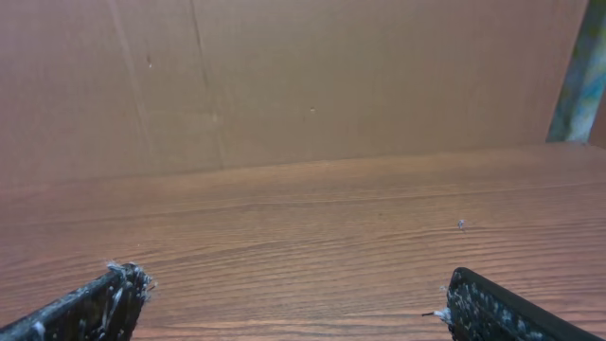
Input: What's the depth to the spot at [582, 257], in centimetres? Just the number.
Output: 34.0
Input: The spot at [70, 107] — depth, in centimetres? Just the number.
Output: 60.2
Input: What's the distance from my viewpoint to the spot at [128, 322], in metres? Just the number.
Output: 0.084
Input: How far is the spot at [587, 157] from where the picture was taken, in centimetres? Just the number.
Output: 55.5
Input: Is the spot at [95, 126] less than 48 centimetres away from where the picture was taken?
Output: nope
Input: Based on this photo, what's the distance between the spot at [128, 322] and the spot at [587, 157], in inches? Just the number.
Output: 29.3
